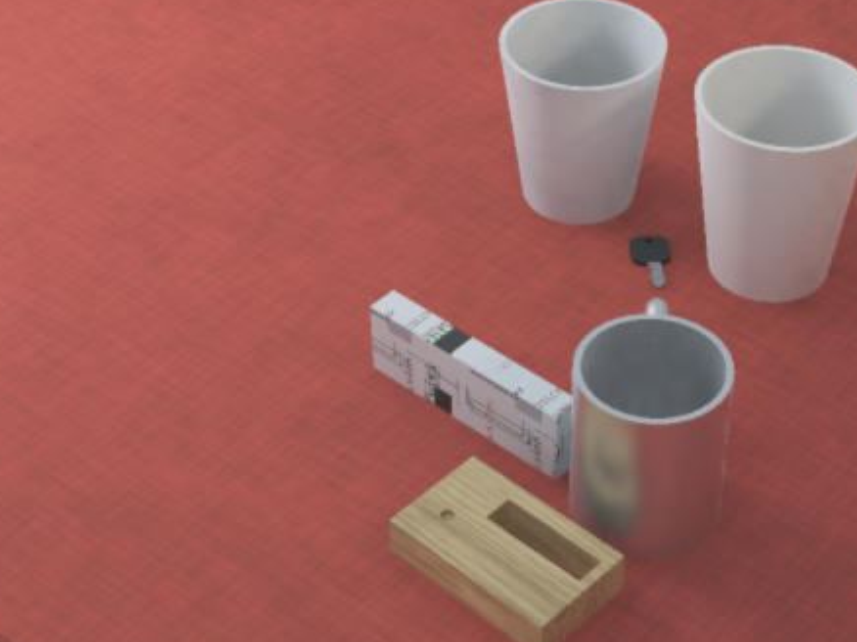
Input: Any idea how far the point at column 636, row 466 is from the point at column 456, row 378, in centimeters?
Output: Roughly 12 cm.
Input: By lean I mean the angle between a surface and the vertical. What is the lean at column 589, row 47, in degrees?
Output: Roughly 8°.
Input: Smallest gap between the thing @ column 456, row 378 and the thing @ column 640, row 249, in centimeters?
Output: Roughly 12 cm.
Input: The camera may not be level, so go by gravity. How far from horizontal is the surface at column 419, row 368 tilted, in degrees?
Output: Roughly 90°.
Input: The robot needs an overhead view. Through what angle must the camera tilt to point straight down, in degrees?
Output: Roughly 49°.
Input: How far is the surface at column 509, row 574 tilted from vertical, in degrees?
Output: Roughly 90°.
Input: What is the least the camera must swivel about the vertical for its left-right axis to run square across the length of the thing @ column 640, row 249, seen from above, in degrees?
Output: Roughly 3°.
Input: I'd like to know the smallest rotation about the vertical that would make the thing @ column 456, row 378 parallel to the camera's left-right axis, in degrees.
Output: Roughly 43°.
